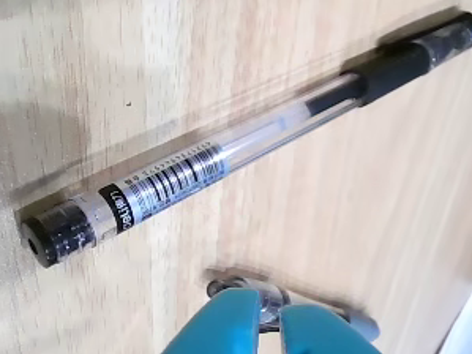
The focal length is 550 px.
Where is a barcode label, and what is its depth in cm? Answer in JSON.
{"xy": [171, 179], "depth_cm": 15.5}
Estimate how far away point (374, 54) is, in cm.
22.1
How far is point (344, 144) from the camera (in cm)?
23.5
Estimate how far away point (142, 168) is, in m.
0.158
